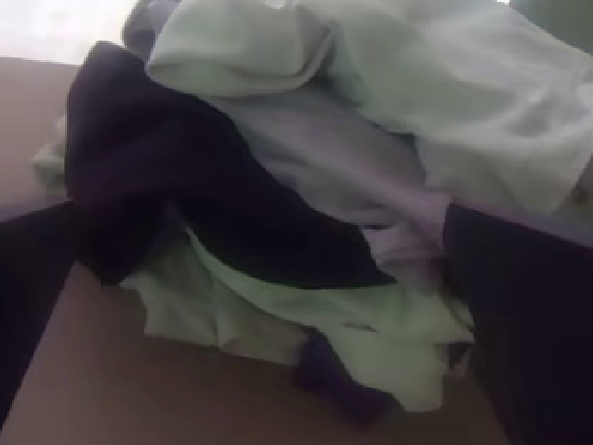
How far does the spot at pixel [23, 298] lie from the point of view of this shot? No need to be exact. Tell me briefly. The camera is separated from the spot at pixel [23, 298] by 9 centimeters.
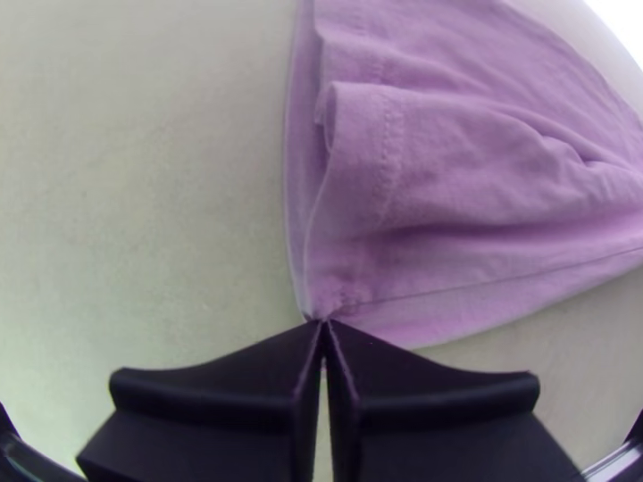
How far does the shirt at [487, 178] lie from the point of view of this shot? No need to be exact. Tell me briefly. The camera is separated from the shirt at [487, 178] by 12 centimeters.
